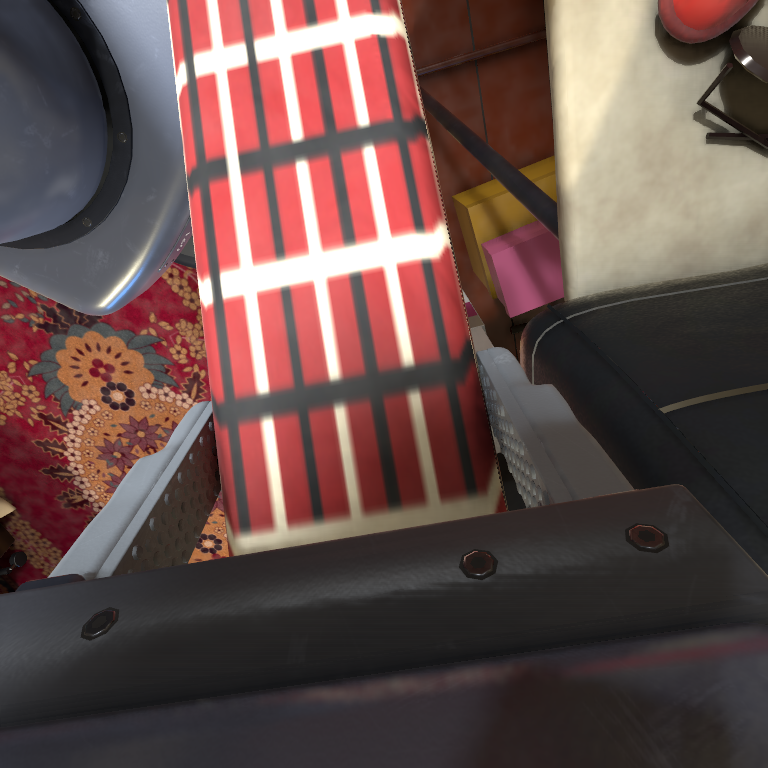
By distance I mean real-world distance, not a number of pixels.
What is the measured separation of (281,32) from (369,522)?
153mm

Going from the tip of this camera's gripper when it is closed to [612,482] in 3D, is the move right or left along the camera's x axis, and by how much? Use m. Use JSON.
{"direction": "right", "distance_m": 0.052}

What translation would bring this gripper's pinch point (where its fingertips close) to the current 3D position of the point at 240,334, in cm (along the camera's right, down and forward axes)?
(-3.1, -2.0, -2.0)

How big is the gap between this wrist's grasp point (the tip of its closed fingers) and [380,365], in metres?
0.03

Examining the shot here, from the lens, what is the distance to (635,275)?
1.128 ft

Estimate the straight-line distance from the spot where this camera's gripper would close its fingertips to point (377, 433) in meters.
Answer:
0.03

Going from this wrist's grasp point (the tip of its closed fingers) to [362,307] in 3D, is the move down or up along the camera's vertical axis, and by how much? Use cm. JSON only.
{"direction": "up", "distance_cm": 2.7}

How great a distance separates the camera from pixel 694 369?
0.24 m

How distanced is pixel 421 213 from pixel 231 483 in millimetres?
94

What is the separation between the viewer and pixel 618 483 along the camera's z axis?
0.276 ft

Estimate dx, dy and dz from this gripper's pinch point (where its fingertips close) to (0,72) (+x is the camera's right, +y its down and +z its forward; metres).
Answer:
(-0.153, -0.139, 0.045)

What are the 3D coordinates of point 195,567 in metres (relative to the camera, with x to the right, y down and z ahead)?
(-0.027, 0.027, 0.068)

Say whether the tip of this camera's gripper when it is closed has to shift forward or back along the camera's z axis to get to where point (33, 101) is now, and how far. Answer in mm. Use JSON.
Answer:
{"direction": "forward", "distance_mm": 61}

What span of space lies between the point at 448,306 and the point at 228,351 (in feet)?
0.21

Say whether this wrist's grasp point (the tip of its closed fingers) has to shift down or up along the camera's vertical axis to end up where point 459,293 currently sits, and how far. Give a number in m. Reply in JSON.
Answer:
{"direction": "up", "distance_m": 0.033}

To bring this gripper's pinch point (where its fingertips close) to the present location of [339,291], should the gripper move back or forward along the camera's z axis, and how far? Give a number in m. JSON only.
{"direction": "back", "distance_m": 0.021}

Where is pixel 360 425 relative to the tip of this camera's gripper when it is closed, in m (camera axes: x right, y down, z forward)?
(0.004, 0.005, -0.027)

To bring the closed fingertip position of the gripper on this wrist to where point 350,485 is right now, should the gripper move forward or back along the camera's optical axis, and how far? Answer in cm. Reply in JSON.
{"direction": "back", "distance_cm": 3.0}

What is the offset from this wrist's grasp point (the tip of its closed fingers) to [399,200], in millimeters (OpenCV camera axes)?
(15, -59, -19)

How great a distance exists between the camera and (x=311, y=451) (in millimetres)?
128
